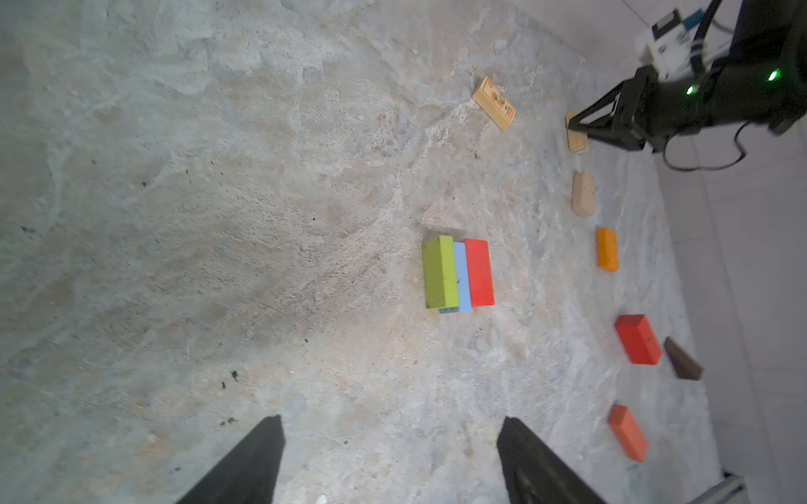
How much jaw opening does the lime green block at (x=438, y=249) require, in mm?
30 millimetres
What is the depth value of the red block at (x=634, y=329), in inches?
The red block at (x=634, y=329) sits about 15.4 inches away.
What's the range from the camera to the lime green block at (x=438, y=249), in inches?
It's 10.1 inches away.
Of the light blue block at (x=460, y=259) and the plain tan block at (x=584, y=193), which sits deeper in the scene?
I think the plain tan block.
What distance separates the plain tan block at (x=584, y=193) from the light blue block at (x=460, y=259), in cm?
Approximately 28.4 centimetres.
